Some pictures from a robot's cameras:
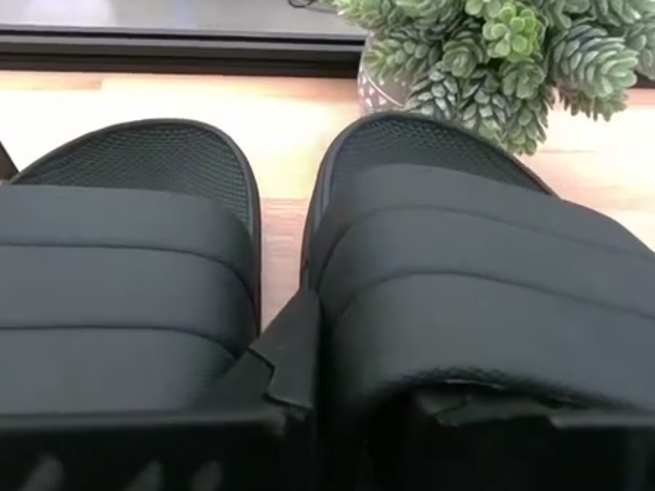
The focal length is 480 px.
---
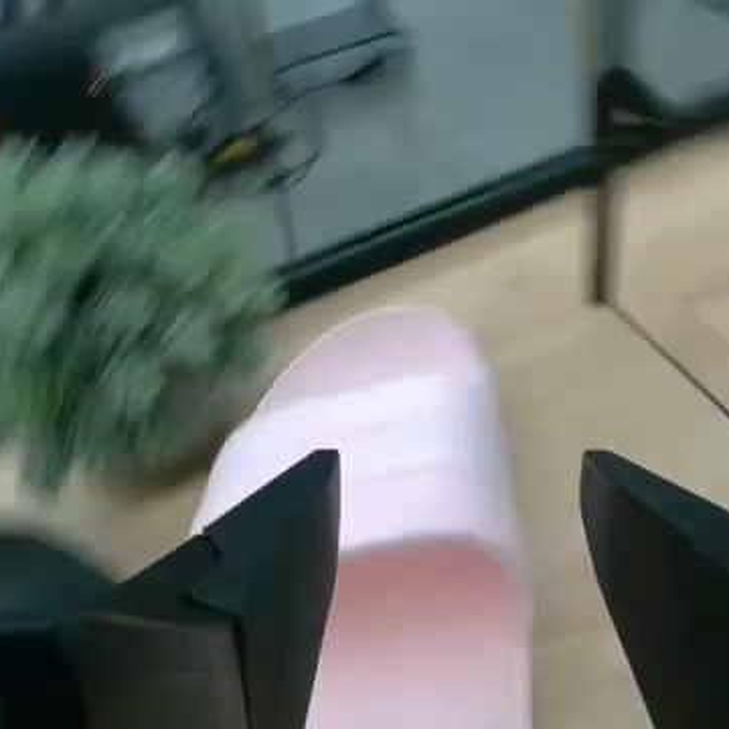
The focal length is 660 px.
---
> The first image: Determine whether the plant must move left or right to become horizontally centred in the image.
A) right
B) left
B)
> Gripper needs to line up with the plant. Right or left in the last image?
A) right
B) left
B)
